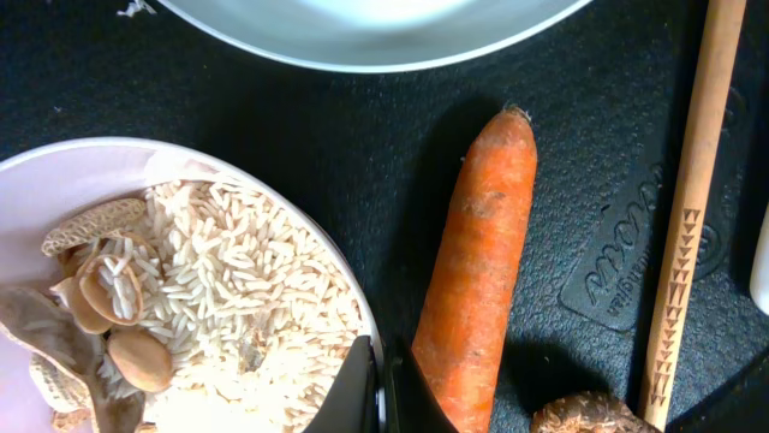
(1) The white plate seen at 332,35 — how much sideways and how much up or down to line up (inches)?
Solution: Left 0.6 inches and up 2.8 inches.
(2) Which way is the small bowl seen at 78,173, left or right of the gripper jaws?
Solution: Left.
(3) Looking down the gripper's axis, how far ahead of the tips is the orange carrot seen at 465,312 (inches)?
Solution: 0.5 inches.
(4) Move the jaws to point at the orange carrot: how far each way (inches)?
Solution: Right 0.9 inches and up 0.1 inches.
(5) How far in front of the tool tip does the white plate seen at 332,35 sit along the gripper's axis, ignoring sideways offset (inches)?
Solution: 2.1 inches.
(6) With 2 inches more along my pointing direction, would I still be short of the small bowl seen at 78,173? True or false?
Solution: False.
